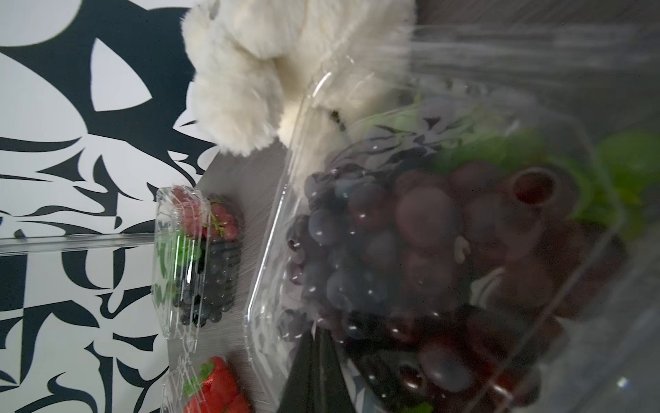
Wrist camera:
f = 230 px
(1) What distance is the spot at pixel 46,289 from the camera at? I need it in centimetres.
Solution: 60.8
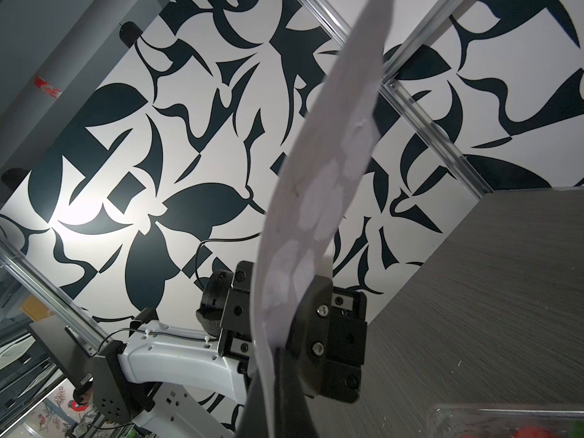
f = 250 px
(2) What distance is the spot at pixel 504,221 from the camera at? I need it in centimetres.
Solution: 56.0
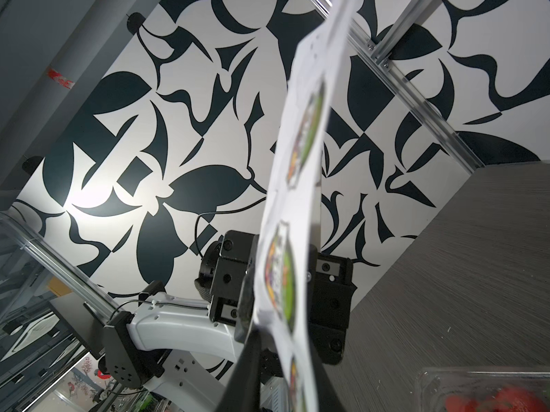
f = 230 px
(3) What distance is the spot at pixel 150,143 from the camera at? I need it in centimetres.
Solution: 66.3
